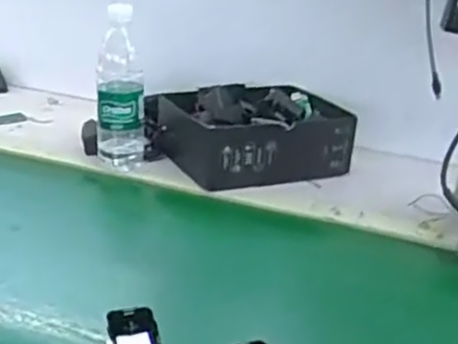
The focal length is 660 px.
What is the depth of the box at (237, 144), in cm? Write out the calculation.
Edge pixels: (154, 145), (356, 124)
Actual span ≈ 30.1 cm
Apparent span = √((356 − 154)² + (145 − 124)²) = 203 px
Depth = focal length × actual span / apparent span = 660 × 30.1 / 203 = 97.9 cm
